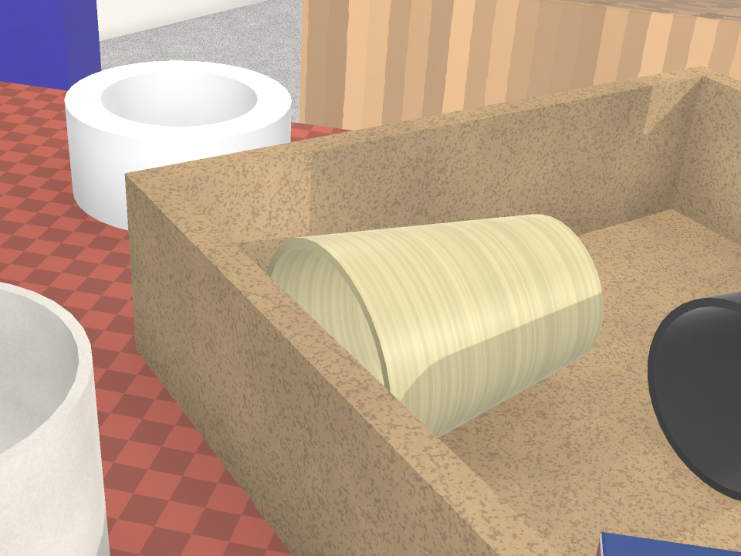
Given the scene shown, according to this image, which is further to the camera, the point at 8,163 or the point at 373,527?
the point at 8,163

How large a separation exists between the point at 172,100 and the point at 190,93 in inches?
0.41

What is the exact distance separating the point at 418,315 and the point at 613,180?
0.23 meters

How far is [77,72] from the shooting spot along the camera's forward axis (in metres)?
1.37

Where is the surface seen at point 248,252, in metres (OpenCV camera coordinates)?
(-0.047, -0.010, 0.394)

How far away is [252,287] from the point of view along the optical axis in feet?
0.99

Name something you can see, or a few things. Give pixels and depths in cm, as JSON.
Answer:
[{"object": "cup", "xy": [451, 306], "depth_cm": 31.2}]

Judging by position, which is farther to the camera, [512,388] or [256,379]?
[512,388]

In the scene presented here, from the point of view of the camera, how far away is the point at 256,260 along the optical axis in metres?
0.40

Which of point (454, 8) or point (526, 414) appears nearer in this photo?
point (526, 414)

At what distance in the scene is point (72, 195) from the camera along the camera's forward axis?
1.677 feet

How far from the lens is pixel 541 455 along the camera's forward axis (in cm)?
35.5

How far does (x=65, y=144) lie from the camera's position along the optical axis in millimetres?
565

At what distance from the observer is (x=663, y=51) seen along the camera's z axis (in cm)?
166.8

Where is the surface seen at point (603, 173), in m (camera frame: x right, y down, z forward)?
(0.111, -0.050, 0.490)

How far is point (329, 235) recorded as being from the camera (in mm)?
325

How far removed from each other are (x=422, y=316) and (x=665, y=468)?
113mm

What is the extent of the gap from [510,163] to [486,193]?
1.7cm
